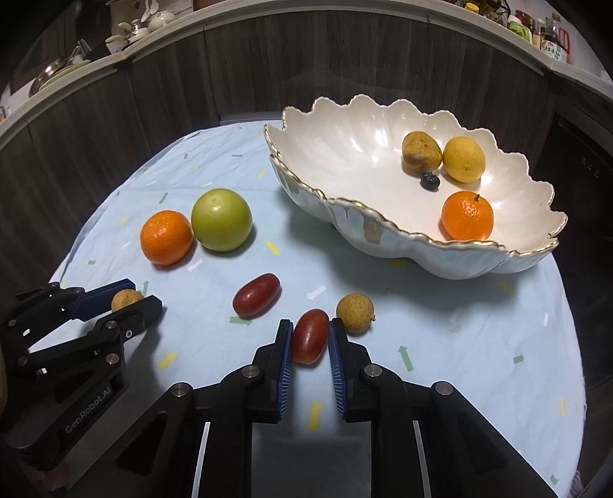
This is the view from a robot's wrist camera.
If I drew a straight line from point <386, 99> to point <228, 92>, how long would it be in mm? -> 447
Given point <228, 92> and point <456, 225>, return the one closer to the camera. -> point <456, 225>
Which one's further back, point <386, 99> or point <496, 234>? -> point <386, 99>
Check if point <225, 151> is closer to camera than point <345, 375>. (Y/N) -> N
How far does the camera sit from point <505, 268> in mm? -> 107
